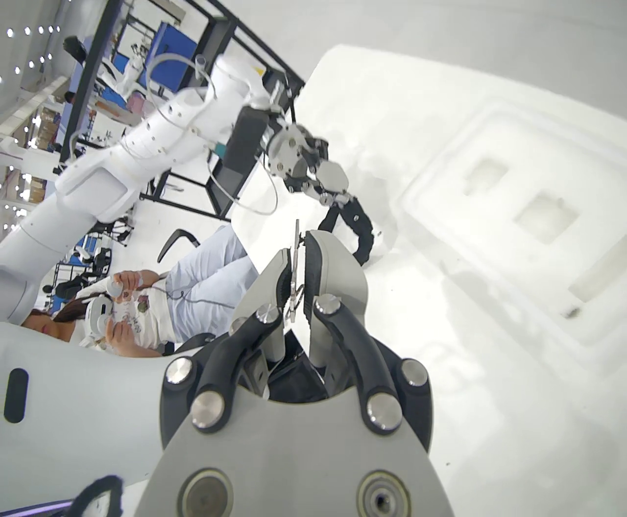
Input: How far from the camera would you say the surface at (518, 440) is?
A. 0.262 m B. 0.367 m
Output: A. 0.262 m
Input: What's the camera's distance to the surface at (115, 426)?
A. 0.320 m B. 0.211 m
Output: A. 0.320 m
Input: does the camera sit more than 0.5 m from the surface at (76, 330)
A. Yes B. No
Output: A. Yes
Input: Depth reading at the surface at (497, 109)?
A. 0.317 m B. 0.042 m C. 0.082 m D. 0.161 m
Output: A. 0.317 m
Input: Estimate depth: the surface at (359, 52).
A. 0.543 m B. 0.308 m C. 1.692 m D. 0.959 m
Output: A. 0.543 m
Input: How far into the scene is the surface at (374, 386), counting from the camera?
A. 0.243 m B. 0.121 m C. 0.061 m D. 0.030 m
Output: C. 0.061 m
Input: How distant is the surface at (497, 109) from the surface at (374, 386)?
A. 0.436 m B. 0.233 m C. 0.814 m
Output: A. 0.436 m
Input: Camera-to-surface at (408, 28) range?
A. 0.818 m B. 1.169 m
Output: B. 1.169 m
